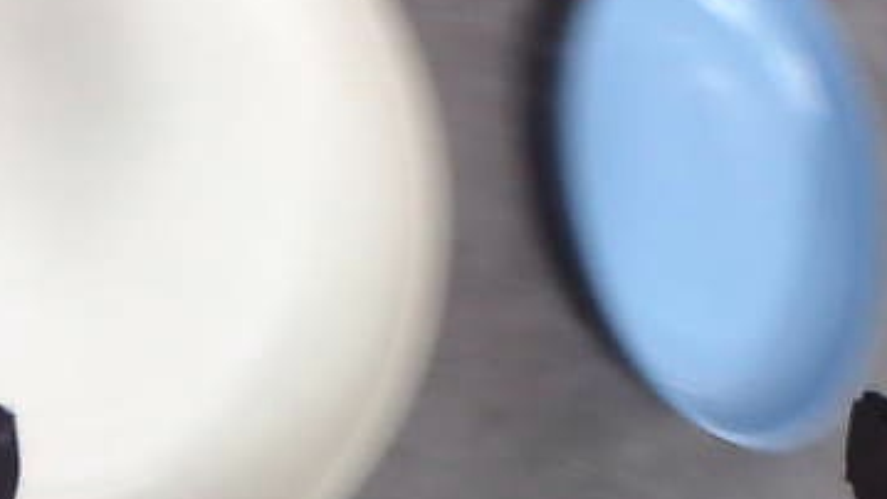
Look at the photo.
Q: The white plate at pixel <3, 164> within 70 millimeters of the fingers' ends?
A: No
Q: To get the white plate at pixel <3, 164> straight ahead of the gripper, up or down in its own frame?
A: In the gripper's own frame, the vertical direction toward the white plate at pixel <3, 164> is down.
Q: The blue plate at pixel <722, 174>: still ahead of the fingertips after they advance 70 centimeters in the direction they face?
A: No
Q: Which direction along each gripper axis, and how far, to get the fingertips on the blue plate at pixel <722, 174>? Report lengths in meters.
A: The hand-frame displacement from the fingertips to the blue plate at pixel <722, 174> is 0.114 meters to the right, 0.093 meters down and 0.319 meters forward.
